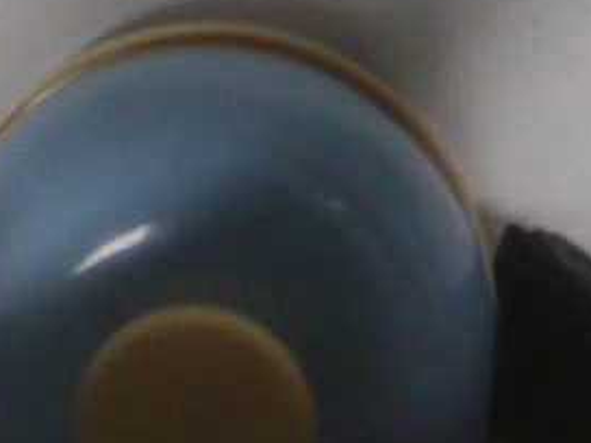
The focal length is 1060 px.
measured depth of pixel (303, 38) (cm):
13.4
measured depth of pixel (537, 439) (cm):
11.1
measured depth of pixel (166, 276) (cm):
9.1
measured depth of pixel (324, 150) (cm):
9.6
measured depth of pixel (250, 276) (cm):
9.2
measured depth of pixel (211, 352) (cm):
8.8
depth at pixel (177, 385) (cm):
8.8
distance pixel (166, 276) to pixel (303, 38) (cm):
5.2
